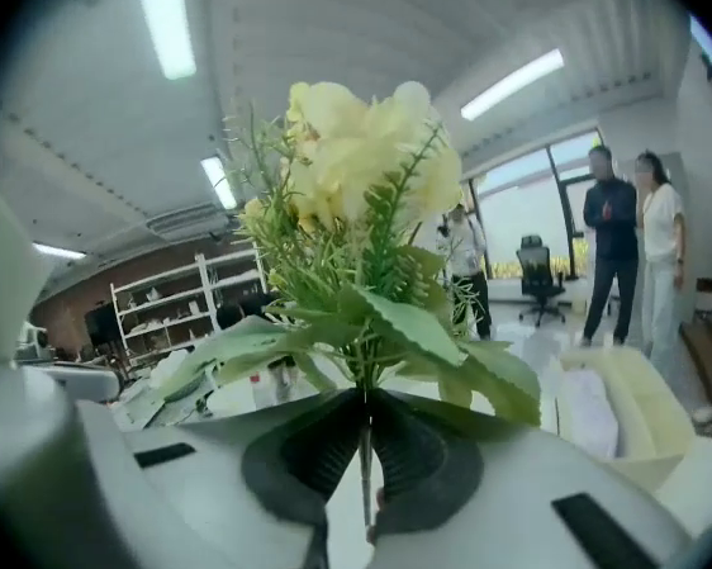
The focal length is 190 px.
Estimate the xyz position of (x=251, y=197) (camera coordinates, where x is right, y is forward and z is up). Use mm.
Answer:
(-1685, 2779, 1420)

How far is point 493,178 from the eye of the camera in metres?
2.874

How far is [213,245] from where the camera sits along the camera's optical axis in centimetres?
325.9

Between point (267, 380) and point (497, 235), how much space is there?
13.819ft

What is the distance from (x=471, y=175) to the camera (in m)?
3.195

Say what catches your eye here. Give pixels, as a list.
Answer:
- blooms (355, 153)
- stem (365, 464)

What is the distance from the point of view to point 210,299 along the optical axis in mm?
2770

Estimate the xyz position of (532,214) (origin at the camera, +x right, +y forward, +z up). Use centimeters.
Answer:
(293.4, 240.5, 123.2)

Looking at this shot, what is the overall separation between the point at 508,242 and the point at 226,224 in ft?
17.386

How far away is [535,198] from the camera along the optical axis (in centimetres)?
229.1

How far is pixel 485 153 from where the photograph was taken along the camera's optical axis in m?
2.600

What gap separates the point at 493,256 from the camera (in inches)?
128.93

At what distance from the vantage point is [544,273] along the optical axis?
76.72 inches

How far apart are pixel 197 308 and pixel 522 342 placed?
15.763ft

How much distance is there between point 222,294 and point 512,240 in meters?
5.448
